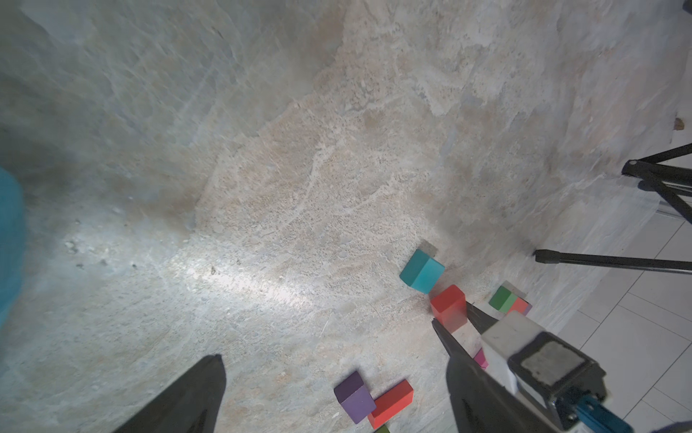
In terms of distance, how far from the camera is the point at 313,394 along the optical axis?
22.6 centimetres

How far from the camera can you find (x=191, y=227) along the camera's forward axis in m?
0.119

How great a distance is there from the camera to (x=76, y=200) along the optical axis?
0.310 feet

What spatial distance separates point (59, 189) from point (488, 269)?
0.357 meters

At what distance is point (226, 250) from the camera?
5.19 inches

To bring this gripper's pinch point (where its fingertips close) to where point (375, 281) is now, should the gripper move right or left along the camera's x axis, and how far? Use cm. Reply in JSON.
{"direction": "right", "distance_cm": 3.2}

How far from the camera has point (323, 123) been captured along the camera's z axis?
5.02 inches

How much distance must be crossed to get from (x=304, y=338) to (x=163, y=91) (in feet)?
0.546

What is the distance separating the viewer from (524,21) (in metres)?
0.163

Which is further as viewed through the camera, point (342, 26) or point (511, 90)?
point (511, 90)

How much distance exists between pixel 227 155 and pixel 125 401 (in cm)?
14.6

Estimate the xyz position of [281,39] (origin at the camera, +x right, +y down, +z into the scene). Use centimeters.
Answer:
(-2.4, -7.6, 10.5)

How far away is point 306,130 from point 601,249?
27.12 inches

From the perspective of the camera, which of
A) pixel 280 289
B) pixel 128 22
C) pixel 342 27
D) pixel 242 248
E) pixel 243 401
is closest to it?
pixel 128 22

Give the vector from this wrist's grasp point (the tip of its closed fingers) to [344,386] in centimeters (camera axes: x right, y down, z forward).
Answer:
(0.8, 9.5, 14.2)

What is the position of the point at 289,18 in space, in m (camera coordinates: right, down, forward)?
(-0.020, -0.083, 0.103)

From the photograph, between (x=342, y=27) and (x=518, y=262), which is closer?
(x=342, y=27)

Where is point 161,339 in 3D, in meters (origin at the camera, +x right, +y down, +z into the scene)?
(-0.097, 0.058, 0.134)

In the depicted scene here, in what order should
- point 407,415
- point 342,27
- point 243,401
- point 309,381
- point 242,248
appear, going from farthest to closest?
point 407,415
point 309,381
point 243,401
point 242,248
point 342,27

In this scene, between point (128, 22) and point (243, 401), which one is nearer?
point (128, 22)

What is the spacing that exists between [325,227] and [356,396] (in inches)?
6.85

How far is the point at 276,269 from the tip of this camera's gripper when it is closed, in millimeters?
73

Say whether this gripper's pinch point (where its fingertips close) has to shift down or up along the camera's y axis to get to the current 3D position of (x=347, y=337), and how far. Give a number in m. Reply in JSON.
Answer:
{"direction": "down", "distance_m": 0.041}

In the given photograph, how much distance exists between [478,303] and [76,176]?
0.386 metres

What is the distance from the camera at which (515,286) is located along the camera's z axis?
14.18 inches

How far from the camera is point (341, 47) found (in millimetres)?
117

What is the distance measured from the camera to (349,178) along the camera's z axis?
150mm
